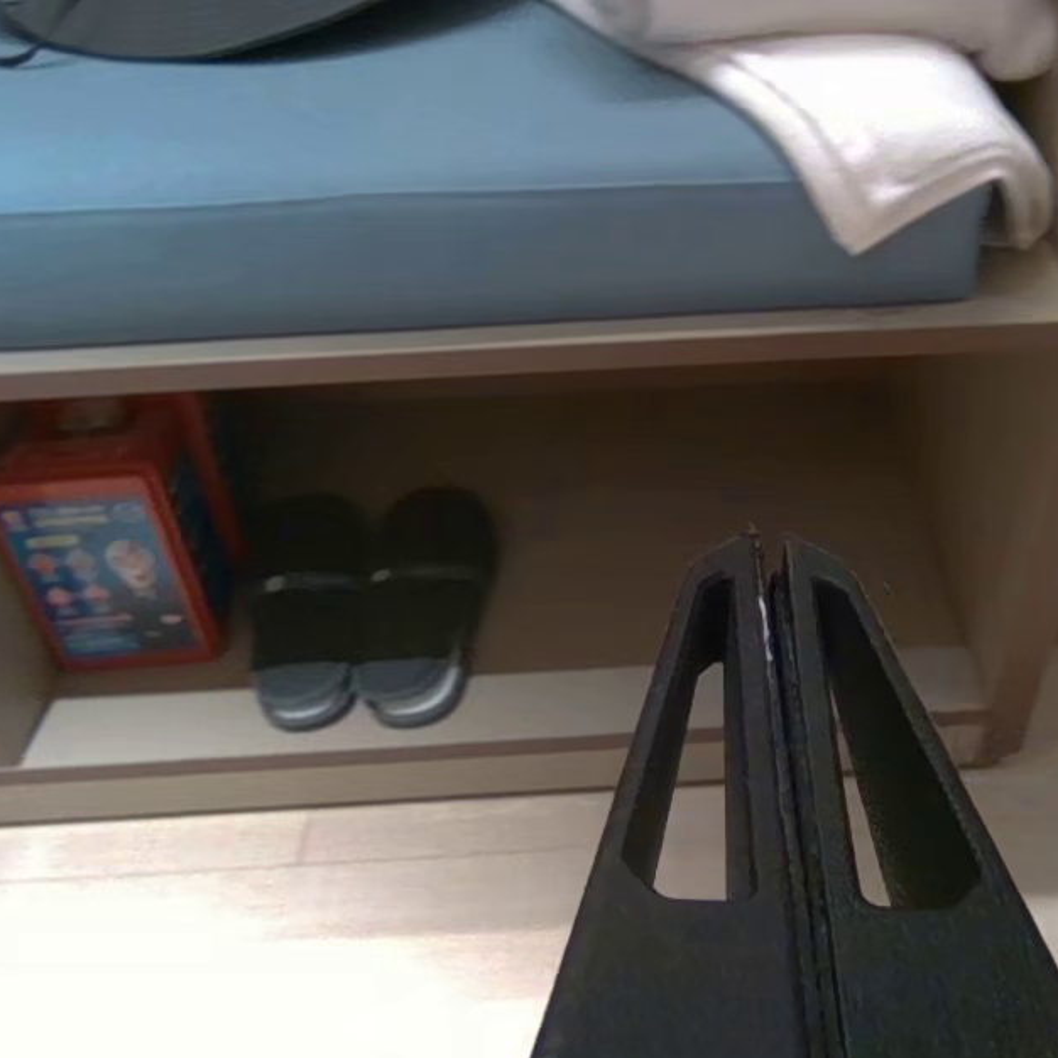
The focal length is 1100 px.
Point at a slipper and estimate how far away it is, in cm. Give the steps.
Position in the image: (431, 580)
Edge pixels: (365, 594), (479, 620)
Apparent size = √((479 − 365)² + (620 − 594)²) = 117 px
Physical size ≈ 10.1 cm
Distance from the camera = focal length × physical size ÷ apparent size = 1100 × 10.1 ÷ 117 = 95.0 cm
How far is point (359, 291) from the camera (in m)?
0.636
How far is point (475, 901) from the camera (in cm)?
86.4
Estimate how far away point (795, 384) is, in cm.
123.0
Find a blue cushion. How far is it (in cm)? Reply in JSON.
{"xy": [438, 171], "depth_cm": 61.2}
